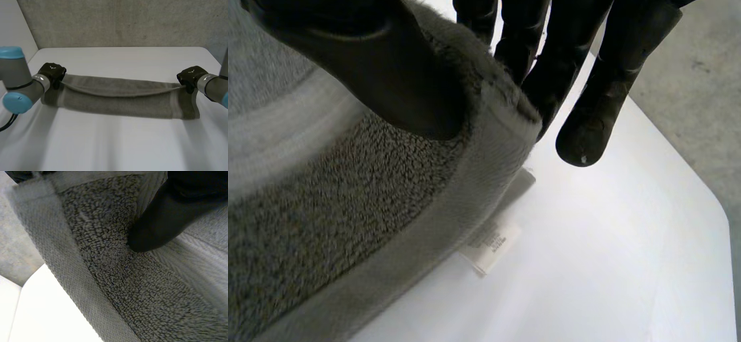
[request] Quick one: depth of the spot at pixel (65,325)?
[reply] Roughly 0.241 meters.
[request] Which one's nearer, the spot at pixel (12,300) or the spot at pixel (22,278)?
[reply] The spot at pixel (12,300).
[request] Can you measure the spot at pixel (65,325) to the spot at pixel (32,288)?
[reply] Roughly 0.279 meters.
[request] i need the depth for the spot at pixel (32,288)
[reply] Roughly 0.451 meters.
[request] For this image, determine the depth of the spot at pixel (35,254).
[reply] Roughly 0.535 meters.
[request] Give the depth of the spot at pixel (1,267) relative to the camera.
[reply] Roughly 0.498 meters.
